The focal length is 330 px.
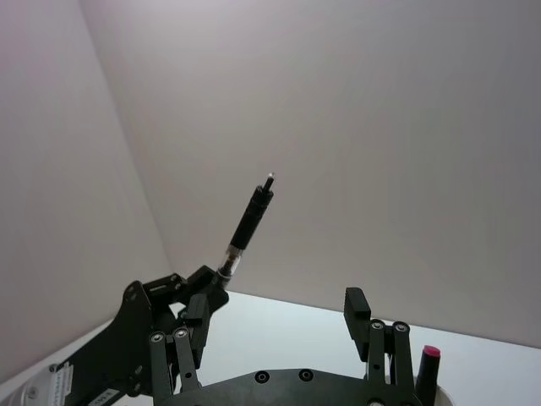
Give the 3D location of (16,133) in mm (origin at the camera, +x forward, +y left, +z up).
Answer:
(774, 592, 165)

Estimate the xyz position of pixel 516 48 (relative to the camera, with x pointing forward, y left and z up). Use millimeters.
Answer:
(359, -269, 168)

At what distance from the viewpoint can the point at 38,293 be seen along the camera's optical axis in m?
0.805

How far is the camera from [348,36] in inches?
18.44

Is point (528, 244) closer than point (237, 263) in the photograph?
No

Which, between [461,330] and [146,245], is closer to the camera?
[461,330]

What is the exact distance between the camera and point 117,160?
3.165ft

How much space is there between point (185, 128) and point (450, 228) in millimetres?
585

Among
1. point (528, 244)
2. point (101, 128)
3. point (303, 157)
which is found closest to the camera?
point (528, 244)

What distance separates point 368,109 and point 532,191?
22.8 cm

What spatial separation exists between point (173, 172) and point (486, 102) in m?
0.700

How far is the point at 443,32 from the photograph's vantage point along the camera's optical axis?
396 mm

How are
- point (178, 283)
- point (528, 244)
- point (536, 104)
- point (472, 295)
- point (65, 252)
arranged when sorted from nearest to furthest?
point (178, 283)
point (536, 104)
point (528, 244)
point (472, 295)
point (65, 252)

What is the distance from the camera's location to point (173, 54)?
71.7 centimetres

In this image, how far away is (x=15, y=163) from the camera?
0.772 m

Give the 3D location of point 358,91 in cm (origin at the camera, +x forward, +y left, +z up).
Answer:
(48.6, -13.2, 16.3)

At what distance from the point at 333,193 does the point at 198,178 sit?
1.223ft

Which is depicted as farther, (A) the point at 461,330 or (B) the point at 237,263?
(A) the point at 461,330

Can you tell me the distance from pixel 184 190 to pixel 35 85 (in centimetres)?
43.8

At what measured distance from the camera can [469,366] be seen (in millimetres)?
454

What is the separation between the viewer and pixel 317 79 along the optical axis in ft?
1.711

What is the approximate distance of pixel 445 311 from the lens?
51.3 centimetres

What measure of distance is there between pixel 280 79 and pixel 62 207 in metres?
0.657
